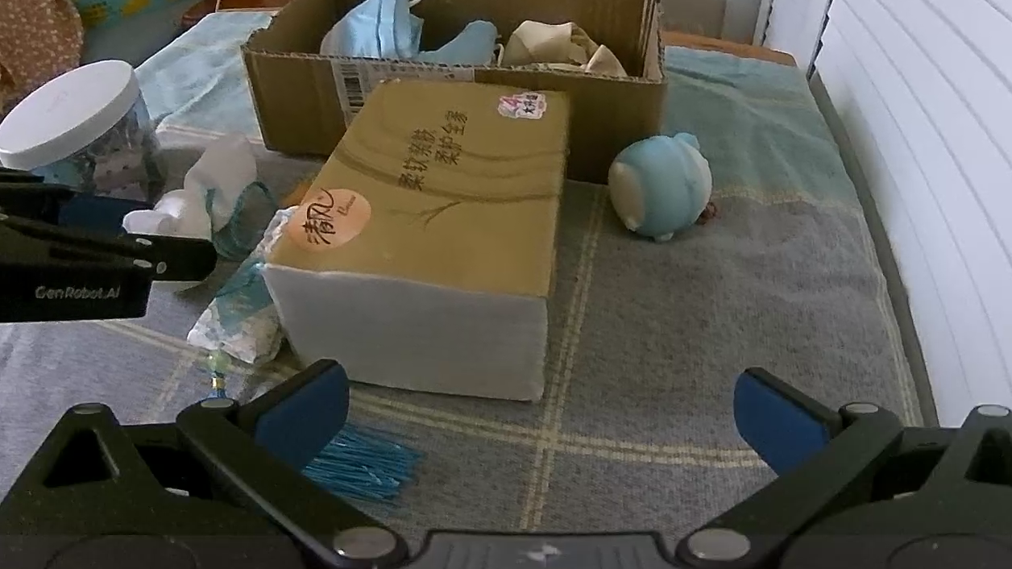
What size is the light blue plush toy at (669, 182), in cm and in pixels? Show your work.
Physical size ~ 4.8 cm
Edges: (614, 208), (708, 165)
Size in pixels = sqrt((708 - 614)**2 + (208 - 165)**2) = 103 px
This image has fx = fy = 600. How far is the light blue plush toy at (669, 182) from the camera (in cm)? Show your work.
Depth = focal length * physical size / size in pixels = 600 * 4.8 / 103 = 28.0 cm
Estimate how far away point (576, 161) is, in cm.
30.5
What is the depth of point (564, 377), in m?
0.225
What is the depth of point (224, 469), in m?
0.066
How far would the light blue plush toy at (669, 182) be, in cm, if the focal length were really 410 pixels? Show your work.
Depth = focal length * physical size / size in pixels = 410 * 4.8 / 103 = 19.1 cm
